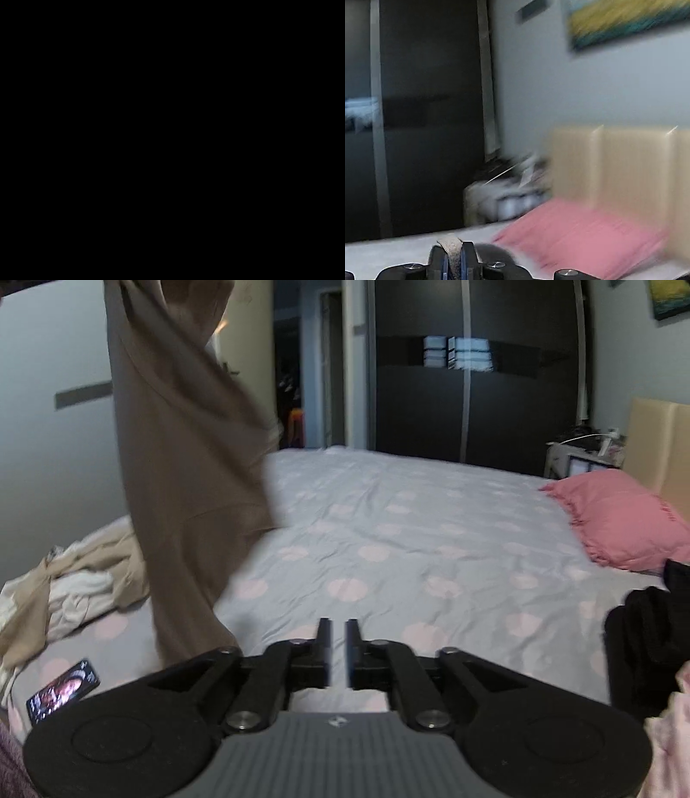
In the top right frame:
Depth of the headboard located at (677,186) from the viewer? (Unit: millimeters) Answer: 1247mm
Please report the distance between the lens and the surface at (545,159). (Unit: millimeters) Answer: 2294mm
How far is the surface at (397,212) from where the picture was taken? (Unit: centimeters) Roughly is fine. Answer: 243cm
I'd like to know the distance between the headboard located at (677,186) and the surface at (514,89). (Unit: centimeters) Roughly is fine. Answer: 163cm
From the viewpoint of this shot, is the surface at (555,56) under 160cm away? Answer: nope
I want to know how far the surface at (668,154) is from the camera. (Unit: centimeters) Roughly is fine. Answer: 129cm
